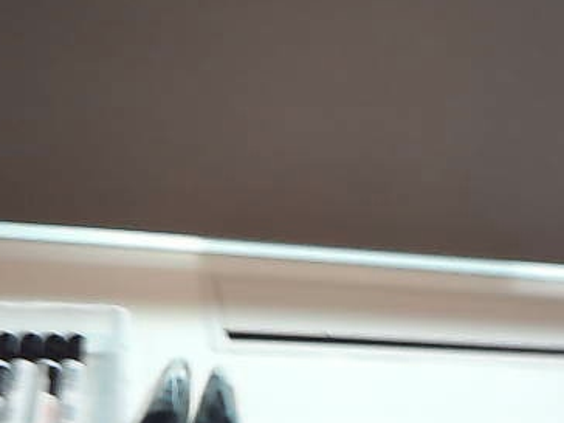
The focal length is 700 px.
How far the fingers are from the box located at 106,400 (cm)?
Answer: 38.9
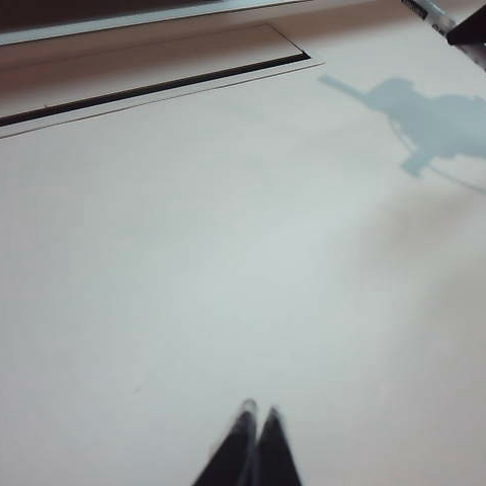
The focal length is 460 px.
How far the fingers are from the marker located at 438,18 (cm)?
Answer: 40.4
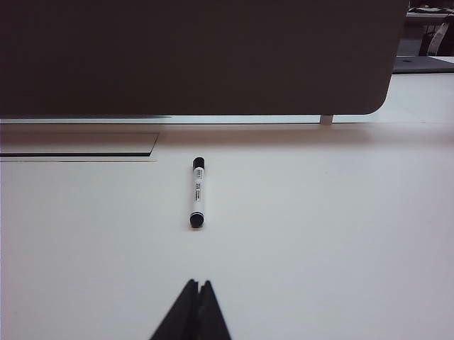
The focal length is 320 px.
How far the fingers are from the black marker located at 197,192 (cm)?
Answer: 29.5
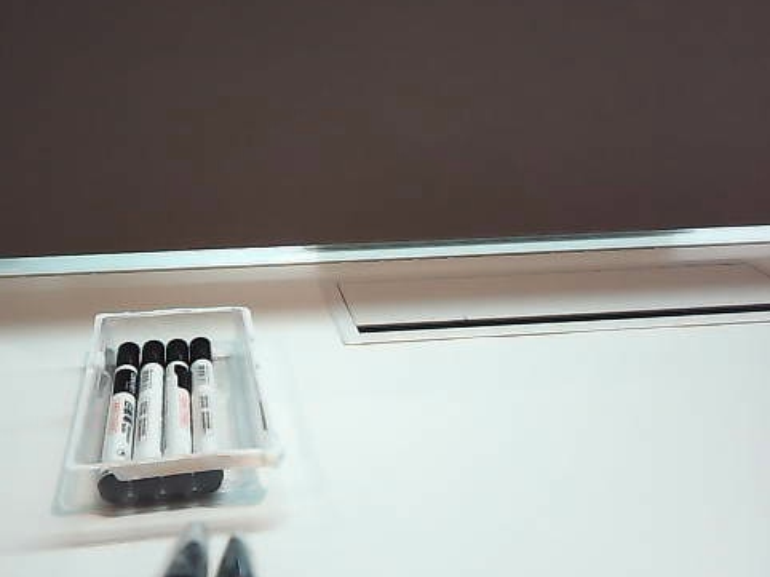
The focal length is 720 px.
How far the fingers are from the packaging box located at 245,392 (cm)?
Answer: 34.2
